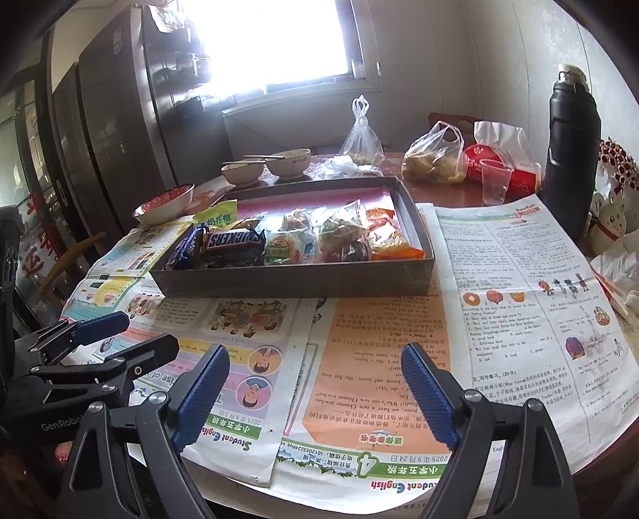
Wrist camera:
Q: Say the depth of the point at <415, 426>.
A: roughly 4.9 inches
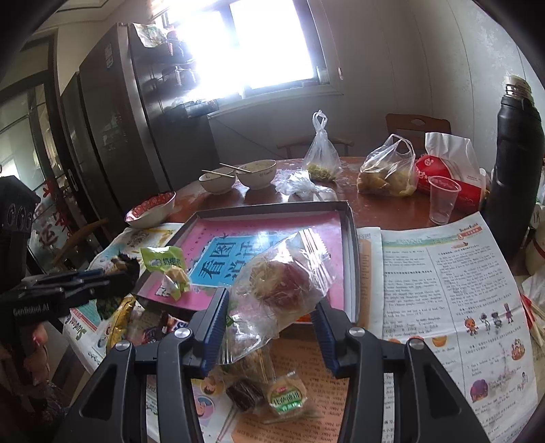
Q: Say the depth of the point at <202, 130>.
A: roughly 47.5 inches
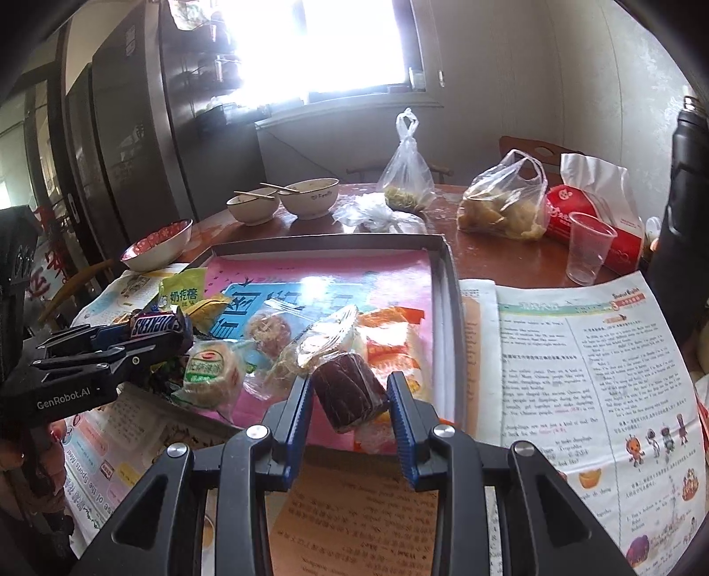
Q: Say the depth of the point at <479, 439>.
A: roughly 5.5 inches
